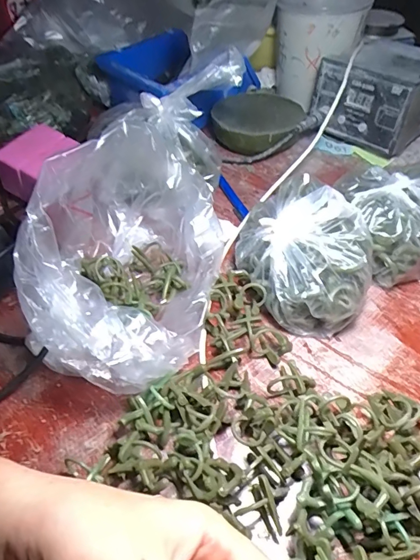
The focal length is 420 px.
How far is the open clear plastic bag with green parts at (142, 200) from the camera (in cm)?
31.6
